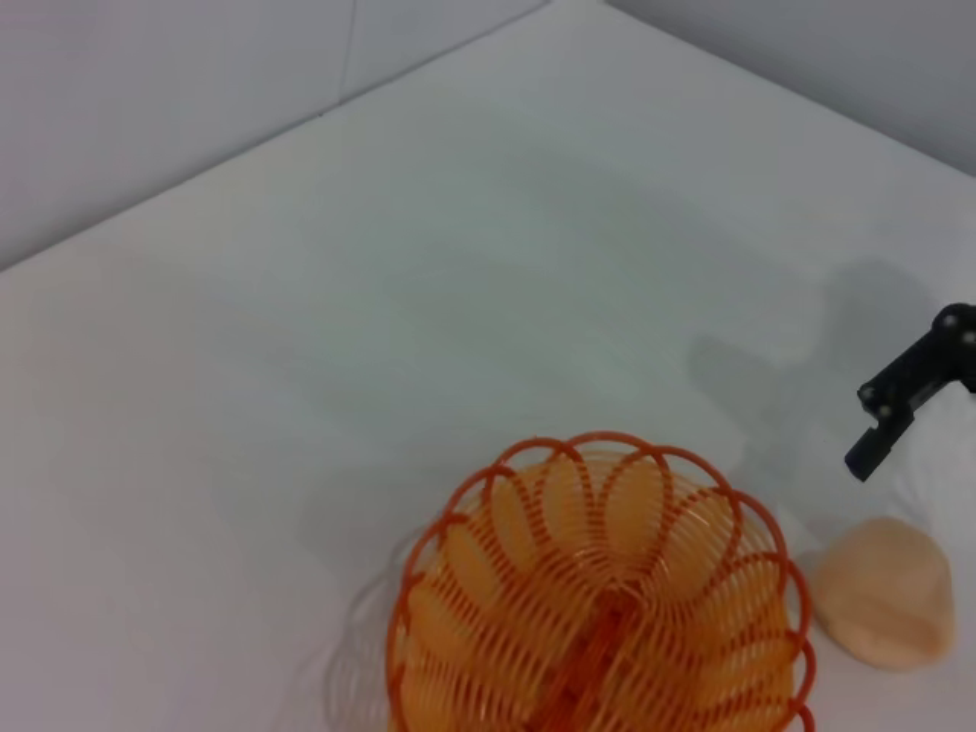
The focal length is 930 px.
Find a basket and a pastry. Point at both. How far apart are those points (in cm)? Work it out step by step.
Basket: pixel (601, 595), depth ≈ 35.8 cm
Pastry: pixel (883, 592), depth ≈ 37.5 cm
Offset in the image plane ≈ 11.5 cm
Depth offset = 37.5 - 35.8 = 1.7 cm
Straight-line distance = sqrt(offset in the image plane^2 + depth offset^2) = sqrt(11.5^2 + 1.7^2) = 11.6 cm
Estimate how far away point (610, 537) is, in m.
0.372
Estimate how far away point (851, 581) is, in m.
0.380
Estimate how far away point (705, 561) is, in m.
0.377
